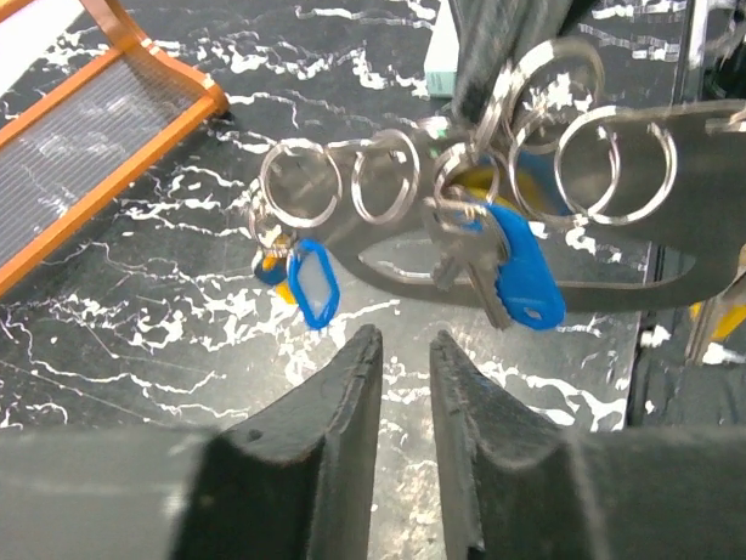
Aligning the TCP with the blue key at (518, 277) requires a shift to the right.
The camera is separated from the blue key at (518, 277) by 12 centimeters.
